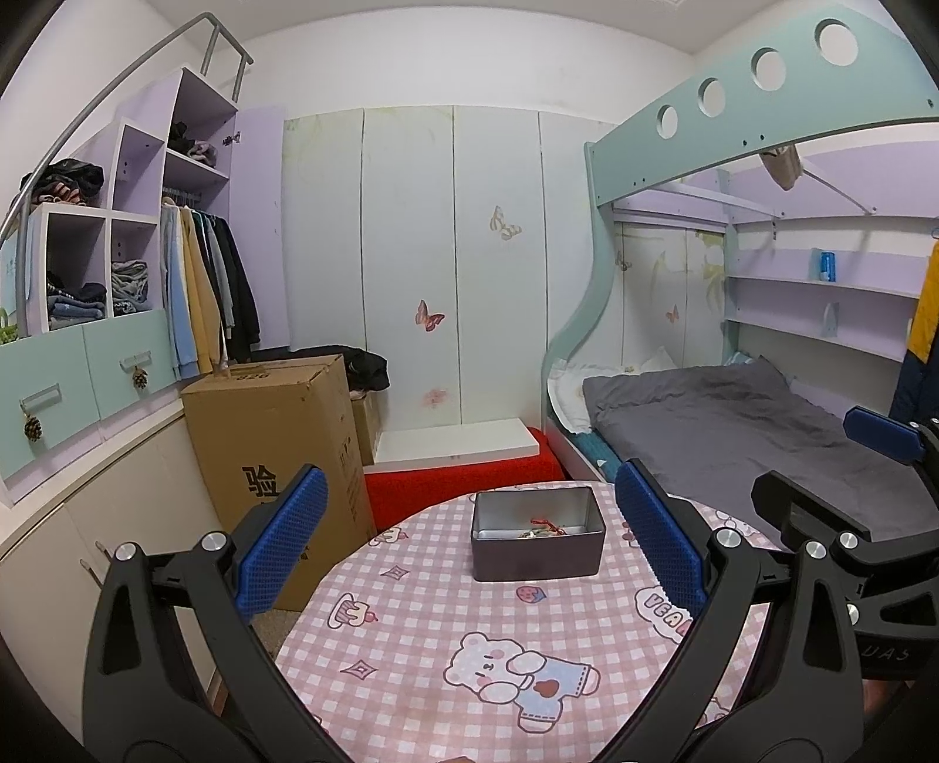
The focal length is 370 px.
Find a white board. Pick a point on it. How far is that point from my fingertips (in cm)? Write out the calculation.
Where the fingertips would meet: pixel (471, 456), depth ~ 13.1 cm
White board: pixel (497, 152), depth ~ 138.0 cm
Forward = object depth - fingertip depth = 138.0 - 13.1 = 124.9 cm
Right of the fingertips ~ 11.0 cm
Down from the fingertips ~ -93.2 cm
Total distance = sqrt(forward**2 + right**2 + down**2) = sqrt(124.9**2 + 11.0**2 + (-93.2)**2) = 156.2 cm
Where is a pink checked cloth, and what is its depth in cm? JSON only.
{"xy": [415, 661], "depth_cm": 24.1}
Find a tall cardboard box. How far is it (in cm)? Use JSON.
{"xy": [259, 422], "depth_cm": 78.2}
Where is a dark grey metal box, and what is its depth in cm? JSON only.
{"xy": [503, 557], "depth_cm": 33.7}
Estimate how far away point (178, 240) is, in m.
0.81
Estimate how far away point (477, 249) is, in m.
1.46
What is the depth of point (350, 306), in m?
1.44
